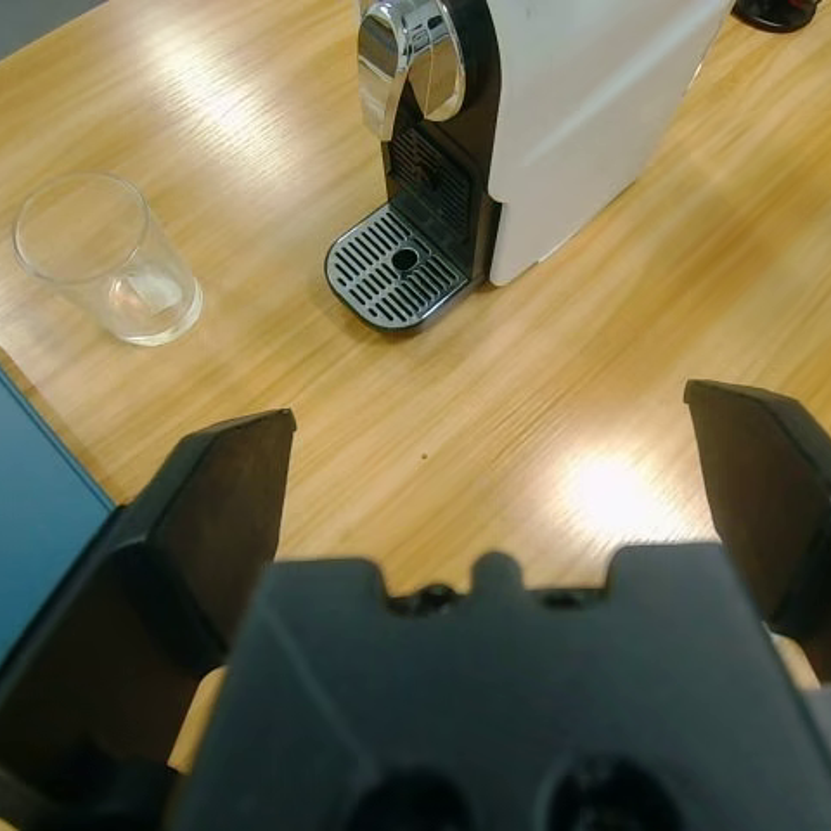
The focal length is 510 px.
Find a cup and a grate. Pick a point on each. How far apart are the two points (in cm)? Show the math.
Cup: pixel (90, 238), depth ≈ 32.0 cm
Grate: pixel (386, 272), depth ≈ 35.7 cm
Difference across the image ≈ 18.0 cm
Depth difference = 35.7 − 32.0 = 3.7 cm
Straight-line distance = √(difference across the image² + depth difference²) = √(18.0² + 3.7²) = 18.4 cm
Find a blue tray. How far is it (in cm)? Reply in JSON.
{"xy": [9, 509], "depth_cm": 31.4}
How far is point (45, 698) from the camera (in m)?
0.058
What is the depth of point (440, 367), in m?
0.369
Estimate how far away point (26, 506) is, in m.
0.316
